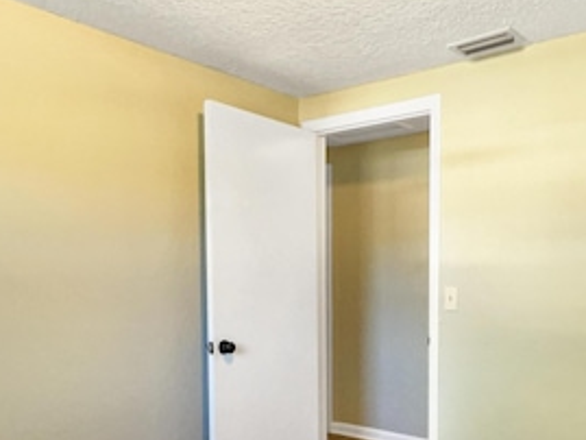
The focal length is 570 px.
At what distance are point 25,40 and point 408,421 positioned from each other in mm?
3276

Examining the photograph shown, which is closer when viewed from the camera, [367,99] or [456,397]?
[456,397]

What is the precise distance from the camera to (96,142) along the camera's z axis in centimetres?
265

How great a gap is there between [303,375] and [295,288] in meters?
0.49

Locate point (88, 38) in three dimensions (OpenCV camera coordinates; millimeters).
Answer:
(-797, -690, 2684)

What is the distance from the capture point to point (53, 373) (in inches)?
93.4

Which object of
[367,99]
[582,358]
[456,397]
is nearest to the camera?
[582,358]

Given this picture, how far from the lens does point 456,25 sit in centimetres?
244

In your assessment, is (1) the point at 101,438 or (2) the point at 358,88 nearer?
(1) the point at 101,438

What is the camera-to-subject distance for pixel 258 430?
2847 millimetres

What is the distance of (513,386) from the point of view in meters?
2.42

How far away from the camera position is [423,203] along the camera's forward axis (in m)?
4.23

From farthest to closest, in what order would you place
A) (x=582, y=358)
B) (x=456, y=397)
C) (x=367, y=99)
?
(x=367, y=99), (x=456, y=397), (x=582, y=358)

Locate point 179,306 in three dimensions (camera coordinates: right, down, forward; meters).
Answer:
(-0.52, 0.43, 2.81)

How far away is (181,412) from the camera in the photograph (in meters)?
2.75

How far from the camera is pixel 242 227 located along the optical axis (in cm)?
293

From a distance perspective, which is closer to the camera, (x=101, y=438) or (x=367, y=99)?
(x=101, y=438)

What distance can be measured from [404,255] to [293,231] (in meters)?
1.42

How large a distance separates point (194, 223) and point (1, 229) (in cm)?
85

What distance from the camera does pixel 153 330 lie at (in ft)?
8.88

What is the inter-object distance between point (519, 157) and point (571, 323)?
772 millimetres

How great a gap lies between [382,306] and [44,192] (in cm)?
265

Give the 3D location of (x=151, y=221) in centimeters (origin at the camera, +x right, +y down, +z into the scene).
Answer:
(-62, 4, 278)
